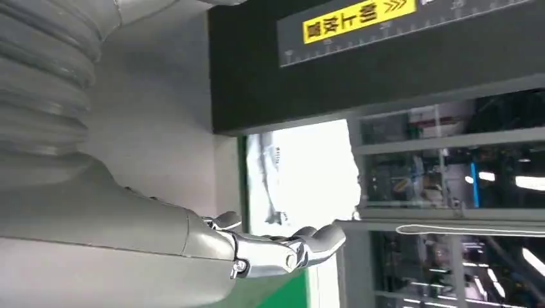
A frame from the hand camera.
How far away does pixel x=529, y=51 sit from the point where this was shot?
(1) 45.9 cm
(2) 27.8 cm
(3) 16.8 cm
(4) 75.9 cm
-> 3
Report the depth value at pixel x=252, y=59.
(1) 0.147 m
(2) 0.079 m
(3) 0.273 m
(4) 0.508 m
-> 3
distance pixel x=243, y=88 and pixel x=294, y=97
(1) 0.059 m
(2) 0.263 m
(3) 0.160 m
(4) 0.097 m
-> 1
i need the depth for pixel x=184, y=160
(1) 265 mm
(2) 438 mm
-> 1
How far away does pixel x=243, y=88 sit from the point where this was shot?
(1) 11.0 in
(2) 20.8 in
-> 1
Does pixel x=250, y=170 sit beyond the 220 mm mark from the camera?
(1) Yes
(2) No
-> 1
